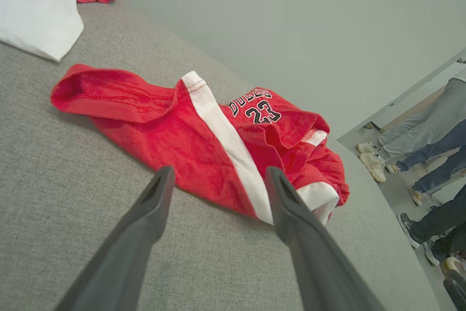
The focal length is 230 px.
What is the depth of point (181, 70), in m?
0.288
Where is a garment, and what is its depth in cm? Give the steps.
Pixel: (175, 136)
Endpoints: (64, 75), (349, 189)
Apparent span = √((349 − 64)² + (189 − 75)²) = 307 px
Real span ≈ 27.3 cm
Depth = focal length × real span / apparent span = 230 × 27.3 / 307 = 20.5 cm
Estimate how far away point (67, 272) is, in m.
0.126
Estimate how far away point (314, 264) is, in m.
0.064
